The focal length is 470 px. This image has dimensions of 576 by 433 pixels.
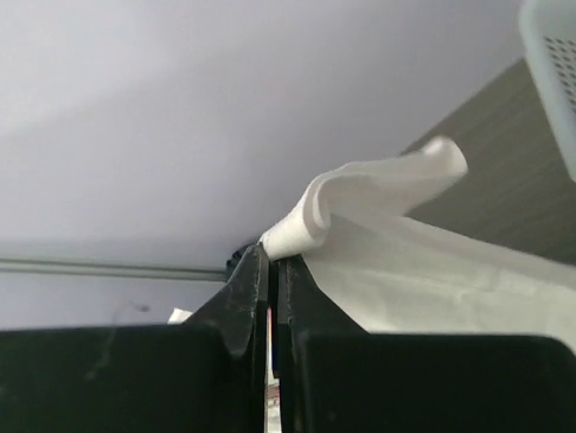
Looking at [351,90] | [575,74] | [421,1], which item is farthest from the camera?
[351,90]

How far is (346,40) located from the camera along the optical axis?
19.98 inches

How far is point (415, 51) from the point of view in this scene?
53.9 centimetres

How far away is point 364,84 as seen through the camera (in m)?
0.585

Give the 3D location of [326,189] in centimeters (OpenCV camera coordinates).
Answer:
(1.2, -0.9, 14.7)

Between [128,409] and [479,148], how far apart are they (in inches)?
24.79

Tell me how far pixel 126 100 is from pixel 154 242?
0.466m

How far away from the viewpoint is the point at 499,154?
1.875 ft

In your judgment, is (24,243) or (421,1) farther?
(24,243)

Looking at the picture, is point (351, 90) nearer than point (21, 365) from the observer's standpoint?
No

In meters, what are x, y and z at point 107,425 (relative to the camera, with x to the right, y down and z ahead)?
(-0.012, 0.014, 0.031)

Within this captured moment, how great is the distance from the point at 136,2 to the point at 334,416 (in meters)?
0.471

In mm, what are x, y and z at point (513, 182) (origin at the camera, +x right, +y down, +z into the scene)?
(270, -41, 551)

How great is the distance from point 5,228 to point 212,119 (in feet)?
1.571

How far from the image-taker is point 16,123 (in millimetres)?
564

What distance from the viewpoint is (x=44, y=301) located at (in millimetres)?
947

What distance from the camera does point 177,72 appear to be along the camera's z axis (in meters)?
0.520

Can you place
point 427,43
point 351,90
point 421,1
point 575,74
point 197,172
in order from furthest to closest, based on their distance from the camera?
point 197,172 → point 351,90 → point 427,43 → point 421,1 → point 575,74

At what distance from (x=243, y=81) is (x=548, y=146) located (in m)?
0.357

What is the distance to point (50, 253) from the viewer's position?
0.941 metres

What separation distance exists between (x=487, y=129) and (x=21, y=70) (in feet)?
1.805

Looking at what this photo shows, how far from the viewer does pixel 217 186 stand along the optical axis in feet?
2.577

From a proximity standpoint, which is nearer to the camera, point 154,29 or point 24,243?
point 154,29
